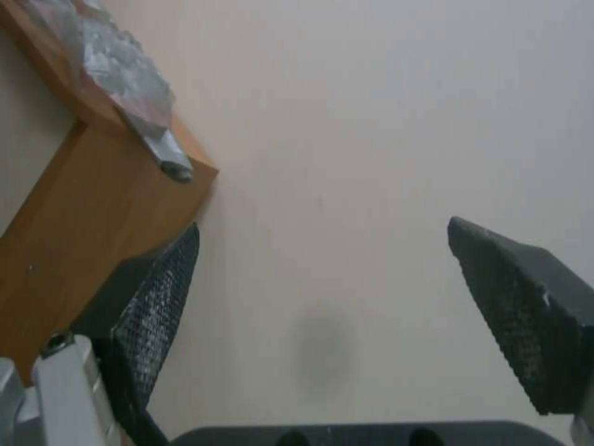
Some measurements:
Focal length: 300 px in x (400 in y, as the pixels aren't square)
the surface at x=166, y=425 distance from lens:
639 millimeters
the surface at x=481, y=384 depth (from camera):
567 millimeters
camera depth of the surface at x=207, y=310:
621 millimeters
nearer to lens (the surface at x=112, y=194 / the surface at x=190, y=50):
The surface at x=112, y=194
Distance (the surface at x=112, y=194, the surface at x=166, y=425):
446 millimeters
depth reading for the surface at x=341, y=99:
580 millimeters
